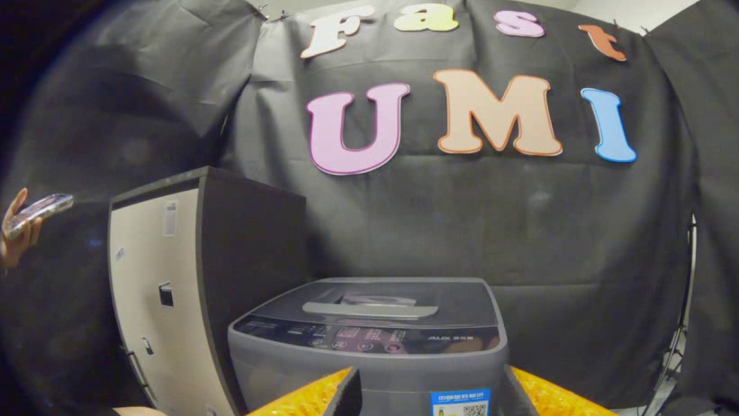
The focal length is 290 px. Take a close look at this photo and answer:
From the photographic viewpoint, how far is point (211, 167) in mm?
373

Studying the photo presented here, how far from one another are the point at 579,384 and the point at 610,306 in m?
0.296

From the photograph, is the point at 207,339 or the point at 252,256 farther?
the point at 252,256

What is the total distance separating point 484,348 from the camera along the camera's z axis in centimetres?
23.6

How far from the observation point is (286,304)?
447 millimetres

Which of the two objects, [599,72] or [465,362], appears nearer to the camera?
[465,362]

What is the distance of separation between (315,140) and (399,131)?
240mm

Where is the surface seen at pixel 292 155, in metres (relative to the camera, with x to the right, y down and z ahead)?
(-0.228, -0.181, 0.840)

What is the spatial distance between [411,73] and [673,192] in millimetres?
909

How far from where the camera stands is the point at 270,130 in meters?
0.886

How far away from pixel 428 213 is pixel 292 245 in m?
0.330

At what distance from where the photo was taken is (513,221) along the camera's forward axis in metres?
0.660

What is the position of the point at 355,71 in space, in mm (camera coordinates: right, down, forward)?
(-68, -493, 840)

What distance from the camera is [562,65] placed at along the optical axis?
692 mm

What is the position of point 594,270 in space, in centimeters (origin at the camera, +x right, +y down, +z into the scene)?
(57.8, 16.7, 58.7)

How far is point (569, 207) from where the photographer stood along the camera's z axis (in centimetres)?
63.1

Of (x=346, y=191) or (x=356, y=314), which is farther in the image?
(x=346, y=191)

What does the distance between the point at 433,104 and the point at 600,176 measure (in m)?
0.510

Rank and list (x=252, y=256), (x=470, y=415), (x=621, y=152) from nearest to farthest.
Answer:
(x=470, y=415)
(x=252, y=256)
(x=621, y=152)

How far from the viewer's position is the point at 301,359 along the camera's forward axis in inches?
10.57

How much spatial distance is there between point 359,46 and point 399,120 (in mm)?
403

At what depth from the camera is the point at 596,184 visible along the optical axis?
62.1 cm

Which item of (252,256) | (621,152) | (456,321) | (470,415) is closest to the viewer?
(470,415)
